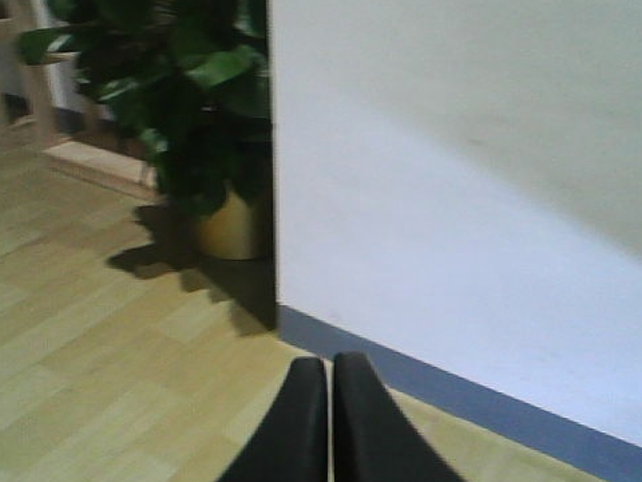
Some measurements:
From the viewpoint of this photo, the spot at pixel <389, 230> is 133.1 centimeters away.
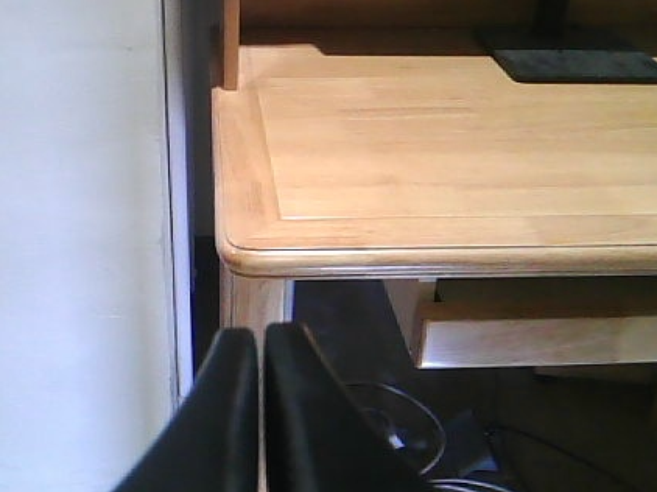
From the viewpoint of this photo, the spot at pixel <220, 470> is 7.9 centimeters away.
